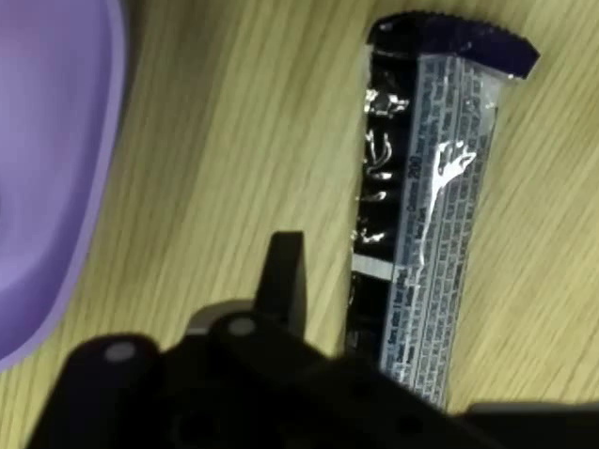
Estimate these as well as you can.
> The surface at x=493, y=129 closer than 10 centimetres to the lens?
no
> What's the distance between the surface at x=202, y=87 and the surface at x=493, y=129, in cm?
9.0 centimetres
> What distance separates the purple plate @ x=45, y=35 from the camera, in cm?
20.8 centimetres
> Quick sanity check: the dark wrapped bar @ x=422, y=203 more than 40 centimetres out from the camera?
no
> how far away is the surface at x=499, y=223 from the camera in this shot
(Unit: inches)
8.9 inches
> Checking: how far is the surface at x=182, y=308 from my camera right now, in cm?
25.4 centimetres
